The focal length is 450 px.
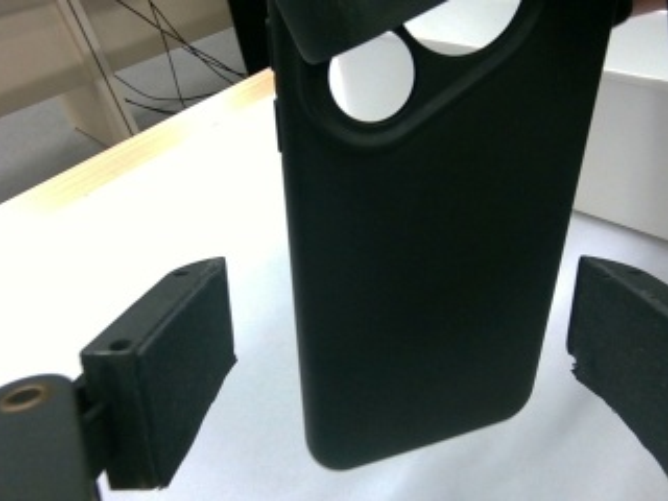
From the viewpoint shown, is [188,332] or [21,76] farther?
[21,76]

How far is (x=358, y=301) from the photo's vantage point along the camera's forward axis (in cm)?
11.7

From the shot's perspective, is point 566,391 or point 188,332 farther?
point 566,391

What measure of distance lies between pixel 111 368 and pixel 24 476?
1.9 cm

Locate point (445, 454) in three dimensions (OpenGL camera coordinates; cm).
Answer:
(4.7, -8.5, -18.5)

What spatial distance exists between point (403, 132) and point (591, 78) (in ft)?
0.163

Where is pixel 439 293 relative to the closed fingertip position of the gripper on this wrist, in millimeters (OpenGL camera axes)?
(11, -4, -10)

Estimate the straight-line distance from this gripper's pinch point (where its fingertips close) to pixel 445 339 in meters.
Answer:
0.029

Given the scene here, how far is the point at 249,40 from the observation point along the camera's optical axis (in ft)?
4.886

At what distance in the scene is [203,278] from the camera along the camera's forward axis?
9.2 cm

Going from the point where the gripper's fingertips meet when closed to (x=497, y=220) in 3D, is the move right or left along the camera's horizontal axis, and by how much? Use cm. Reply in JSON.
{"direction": "right", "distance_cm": 2.6}

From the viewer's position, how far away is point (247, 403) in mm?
210

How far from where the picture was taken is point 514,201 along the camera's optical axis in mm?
116

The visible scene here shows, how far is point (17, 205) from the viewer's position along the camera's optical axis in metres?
0.342

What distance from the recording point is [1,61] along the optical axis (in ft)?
4.442

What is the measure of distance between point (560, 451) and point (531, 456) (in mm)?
12

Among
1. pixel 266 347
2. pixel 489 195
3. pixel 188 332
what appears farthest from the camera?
pixel 266 347

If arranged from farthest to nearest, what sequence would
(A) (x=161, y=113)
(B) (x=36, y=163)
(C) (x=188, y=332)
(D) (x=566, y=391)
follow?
(A) (x=161, y=113)
(B) (x=36, y=163)
(D) (x=566, y=391)
(C) (x=188, y=332)

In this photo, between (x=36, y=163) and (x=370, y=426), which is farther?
(x=36, y=163)

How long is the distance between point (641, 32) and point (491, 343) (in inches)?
11.07

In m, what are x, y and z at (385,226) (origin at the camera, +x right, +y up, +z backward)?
(0.013, 0.006, -0.110)

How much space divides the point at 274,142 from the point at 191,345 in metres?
0.318

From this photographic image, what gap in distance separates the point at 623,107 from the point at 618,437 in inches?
6.16

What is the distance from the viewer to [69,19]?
1.406 meters

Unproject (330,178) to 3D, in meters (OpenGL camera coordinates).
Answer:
(-0.001, 0.016, -0.102)

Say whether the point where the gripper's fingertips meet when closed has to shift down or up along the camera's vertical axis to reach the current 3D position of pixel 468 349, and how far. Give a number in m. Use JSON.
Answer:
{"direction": "down", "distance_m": 0.022}

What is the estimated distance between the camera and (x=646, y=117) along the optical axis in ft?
0.696
